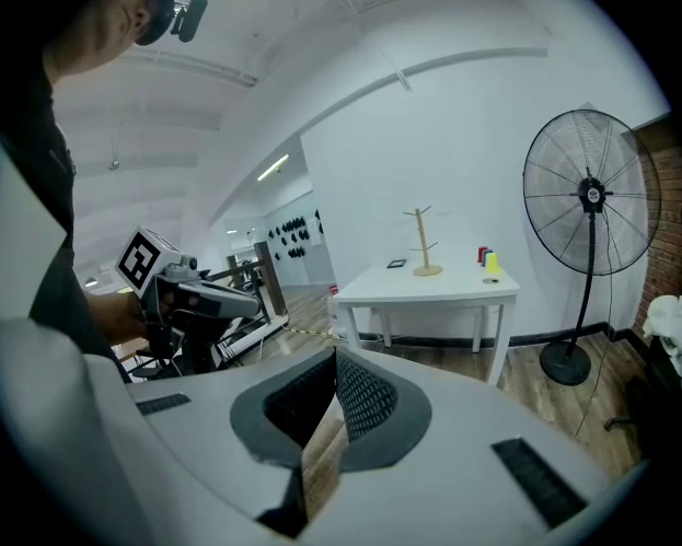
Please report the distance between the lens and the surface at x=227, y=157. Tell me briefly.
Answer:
Approximately 1.97 m.
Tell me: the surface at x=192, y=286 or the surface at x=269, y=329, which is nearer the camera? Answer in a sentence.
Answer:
The surface at x=192, y=286 is closer.
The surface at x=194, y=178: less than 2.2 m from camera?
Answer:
No.
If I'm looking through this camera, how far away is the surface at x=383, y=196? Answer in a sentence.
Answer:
It's about 1.14 m away.
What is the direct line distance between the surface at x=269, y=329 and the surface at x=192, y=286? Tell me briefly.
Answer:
Just about 2.34 m.
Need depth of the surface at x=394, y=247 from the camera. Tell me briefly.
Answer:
1.22 m from the camera.
